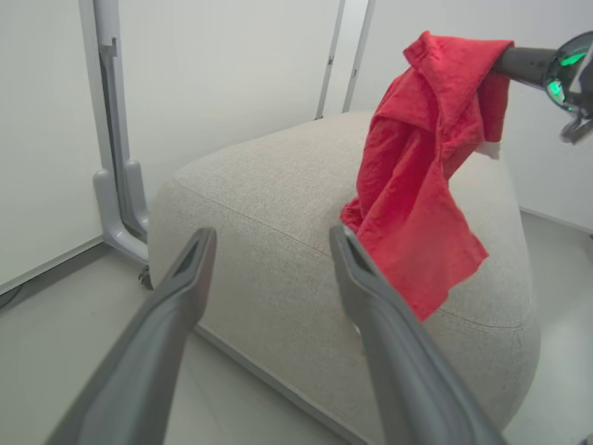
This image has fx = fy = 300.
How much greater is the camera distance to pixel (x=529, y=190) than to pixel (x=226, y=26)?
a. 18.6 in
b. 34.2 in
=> a. 18.6 in
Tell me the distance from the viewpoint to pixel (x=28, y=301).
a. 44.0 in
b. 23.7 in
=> b. 23.7 in
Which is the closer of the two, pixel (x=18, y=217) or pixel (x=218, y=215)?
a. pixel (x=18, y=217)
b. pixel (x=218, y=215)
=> b. pixel (x=218, y=215)
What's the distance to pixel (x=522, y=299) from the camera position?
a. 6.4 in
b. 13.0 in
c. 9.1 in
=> b. 13.0 in
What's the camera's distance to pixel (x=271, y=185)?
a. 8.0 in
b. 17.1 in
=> b. 17.1 in
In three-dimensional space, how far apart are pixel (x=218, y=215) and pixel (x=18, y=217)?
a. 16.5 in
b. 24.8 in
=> a. 16.5 in
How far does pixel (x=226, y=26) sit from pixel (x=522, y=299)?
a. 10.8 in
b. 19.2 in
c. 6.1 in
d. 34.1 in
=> d. 34.1 in
